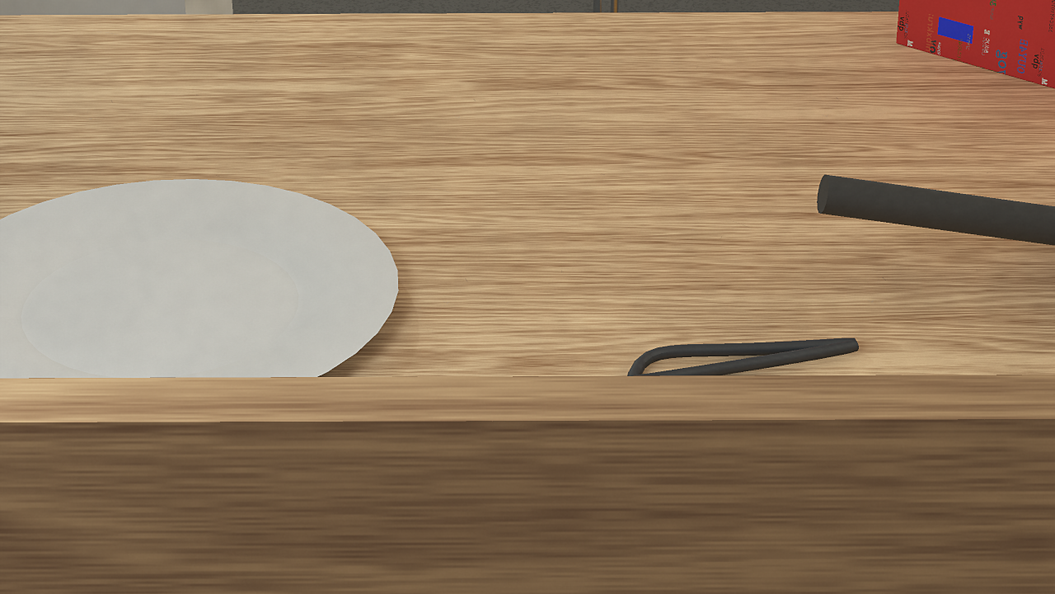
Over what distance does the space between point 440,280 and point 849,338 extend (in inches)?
9.31

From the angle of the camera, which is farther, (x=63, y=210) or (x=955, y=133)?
(x=955, y=133)

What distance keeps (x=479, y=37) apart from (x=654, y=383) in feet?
3.58

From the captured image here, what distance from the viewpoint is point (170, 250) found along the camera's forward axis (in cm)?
139.2

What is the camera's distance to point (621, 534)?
1.941 ft

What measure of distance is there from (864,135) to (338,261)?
36.8cm

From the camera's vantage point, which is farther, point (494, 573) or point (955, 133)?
point (955, 133)

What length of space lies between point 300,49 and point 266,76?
0.157 ft

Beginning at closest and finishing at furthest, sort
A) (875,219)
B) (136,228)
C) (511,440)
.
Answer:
(511,440), (875,219), (136,228)

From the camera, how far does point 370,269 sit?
4.440 ft

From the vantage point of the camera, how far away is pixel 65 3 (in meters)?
2.59

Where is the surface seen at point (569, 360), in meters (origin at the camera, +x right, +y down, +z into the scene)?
(0.023, 0.034, 1.293)

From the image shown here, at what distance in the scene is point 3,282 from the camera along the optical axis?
135.1cm

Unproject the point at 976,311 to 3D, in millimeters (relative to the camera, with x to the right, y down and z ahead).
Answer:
(249, 8, 1336)

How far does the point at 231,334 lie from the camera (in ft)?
4.30

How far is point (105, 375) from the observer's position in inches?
50.15

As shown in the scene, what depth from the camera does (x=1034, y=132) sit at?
1.53m
